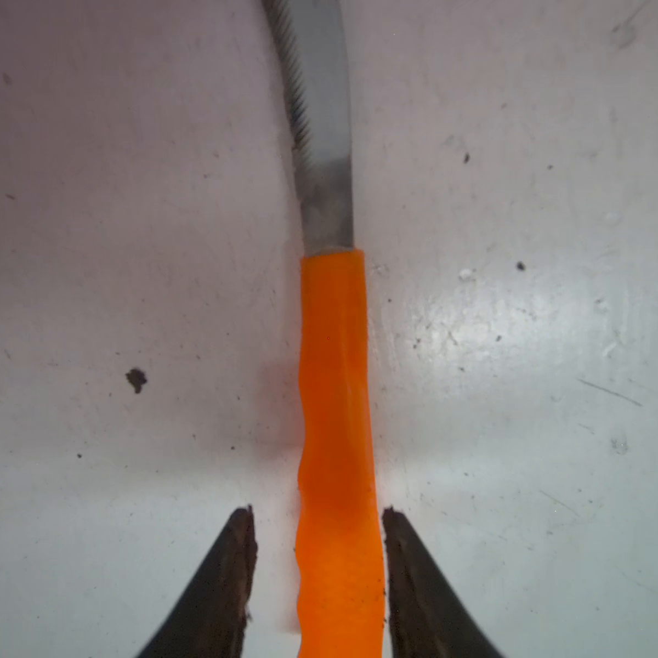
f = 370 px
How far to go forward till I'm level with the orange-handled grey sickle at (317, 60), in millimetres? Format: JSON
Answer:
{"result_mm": 35}
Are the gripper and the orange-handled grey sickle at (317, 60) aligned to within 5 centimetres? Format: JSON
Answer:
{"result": false}
